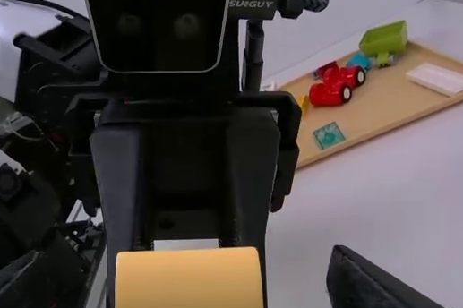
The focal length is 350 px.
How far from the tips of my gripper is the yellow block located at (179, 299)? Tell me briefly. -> The fingertips are 0.024 meters from the yellow block located at (179, 299).
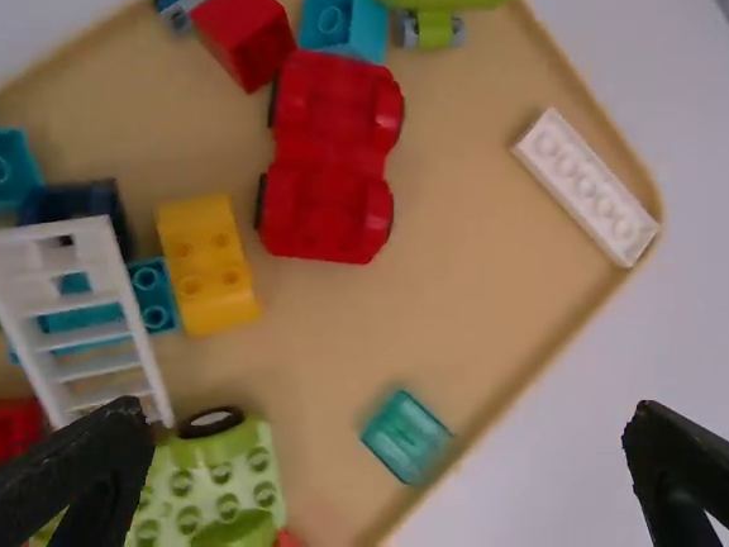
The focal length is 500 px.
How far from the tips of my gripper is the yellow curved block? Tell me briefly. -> The fingertips are 0.143 meters from the yellow curved block.
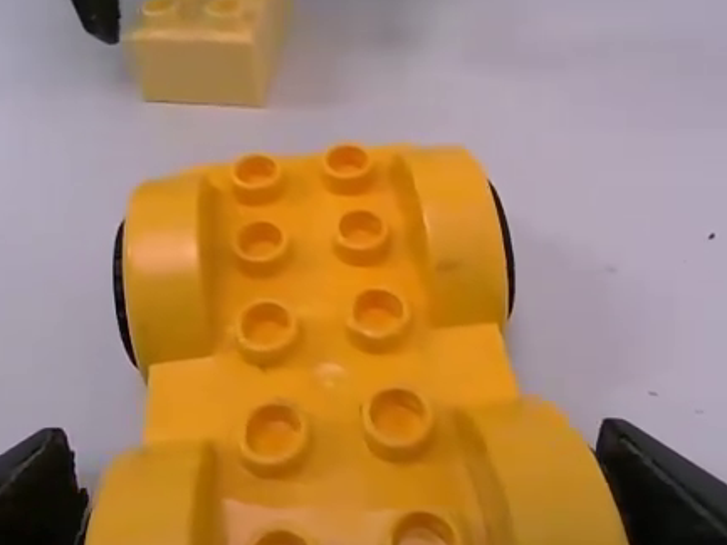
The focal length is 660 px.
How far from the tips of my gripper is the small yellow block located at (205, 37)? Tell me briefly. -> The fingertips are 0.102 meters from the small yellow block located at (205, 37).
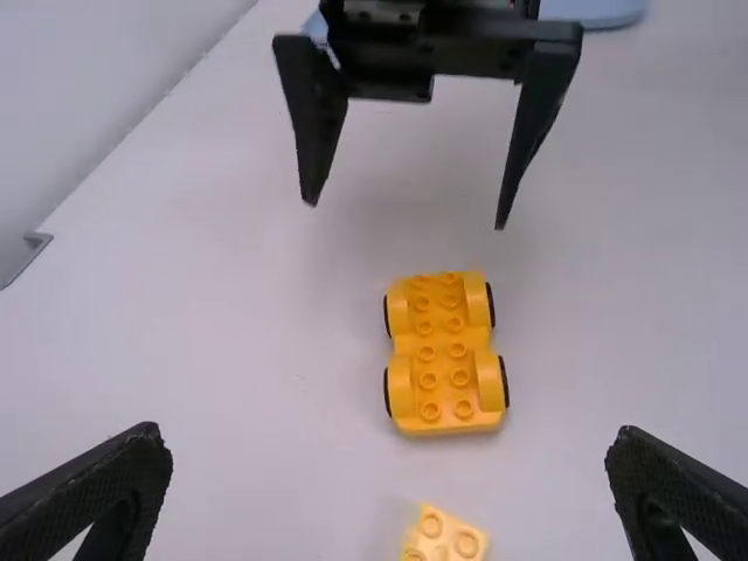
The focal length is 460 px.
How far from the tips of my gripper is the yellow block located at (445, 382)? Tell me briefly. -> The fingertips are 0.141 meters from the yellow block located at (445, 382).
